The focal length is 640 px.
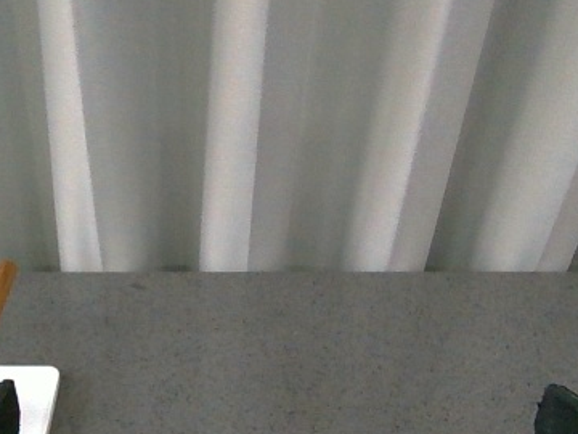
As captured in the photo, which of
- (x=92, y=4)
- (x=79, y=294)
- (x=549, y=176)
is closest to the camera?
(x=92, y=4)

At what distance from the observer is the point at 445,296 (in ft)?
2.195

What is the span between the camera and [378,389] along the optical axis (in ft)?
1.724

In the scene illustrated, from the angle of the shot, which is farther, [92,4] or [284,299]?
[284,299]

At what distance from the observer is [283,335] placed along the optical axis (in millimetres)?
578

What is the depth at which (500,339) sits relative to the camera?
0.608m

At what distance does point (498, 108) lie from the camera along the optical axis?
25.27 inches

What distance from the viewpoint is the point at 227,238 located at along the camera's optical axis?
2.206 feet

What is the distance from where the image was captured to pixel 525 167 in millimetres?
654

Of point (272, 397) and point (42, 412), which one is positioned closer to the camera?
point (42, 412)

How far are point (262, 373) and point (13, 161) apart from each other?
33.1cm

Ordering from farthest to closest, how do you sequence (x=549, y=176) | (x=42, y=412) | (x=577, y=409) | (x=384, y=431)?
(x=549, y=176)
(x=384, y=431)
(x=42, y=412)
(x=577, y=409)

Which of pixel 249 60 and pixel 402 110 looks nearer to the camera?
pixel 249 60

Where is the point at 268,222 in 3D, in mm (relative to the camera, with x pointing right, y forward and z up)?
(-22, 676, -7)

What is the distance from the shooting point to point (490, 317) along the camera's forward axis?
2.112 ft

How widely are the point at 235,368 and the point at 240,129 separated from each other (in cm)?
22.7

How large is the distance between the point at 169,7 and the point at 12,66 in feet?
0.504

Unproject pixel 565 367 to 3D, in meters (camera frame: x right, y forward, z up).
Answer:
(0.241, 0.582, -0.133)

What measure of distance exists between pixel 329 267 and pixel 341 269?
1.4 centimetres

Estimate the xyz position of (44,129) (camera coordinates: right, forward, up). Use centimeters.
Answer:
(-23.4, 59.7, 8.4)

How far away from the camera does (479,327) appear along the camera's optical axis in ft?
2.047

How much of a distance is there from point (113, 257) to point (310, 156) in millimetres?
229

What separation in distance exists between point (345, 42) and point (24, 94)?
296mm
